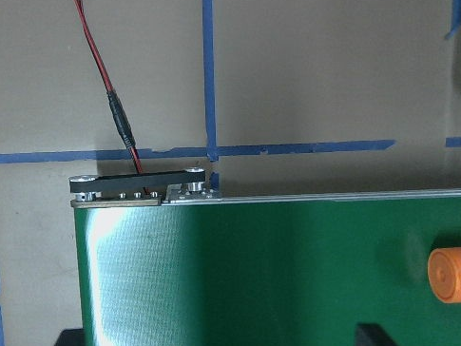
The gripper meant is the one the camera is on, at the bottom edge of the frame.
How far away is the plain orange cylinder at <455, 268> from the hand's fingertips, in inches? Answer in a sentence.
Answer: From the fingertips, the distance to the plain orange cylinder at <455, 268> comes to 11.7 in.
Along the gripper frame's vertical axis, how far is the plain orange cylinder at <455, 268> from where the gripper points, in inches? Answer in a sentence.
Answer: The gripper's vertical error to the plain orange cylinder at <455, 268>, expressed in its own frame, is 1.6 in down.
